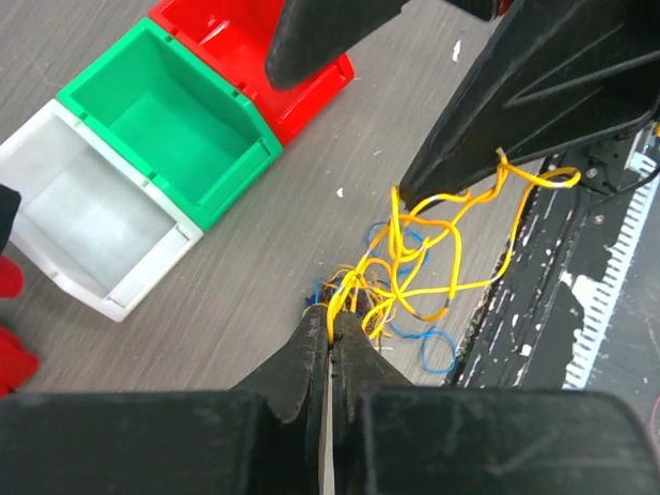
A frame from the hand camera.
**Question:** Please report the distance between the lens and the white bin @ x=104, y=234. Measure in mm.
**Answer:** The camera is 487 mm from the white bin @ x=104, y=234.

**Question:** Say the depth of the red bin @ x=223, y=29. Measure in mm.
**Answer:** 539 mm or so.

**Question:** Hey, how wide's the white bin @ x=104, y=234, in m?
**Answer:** Around 0.119 m across.

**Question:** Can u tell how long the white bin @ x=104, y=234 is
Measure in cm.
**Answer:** It comes to about 18.5 cm.

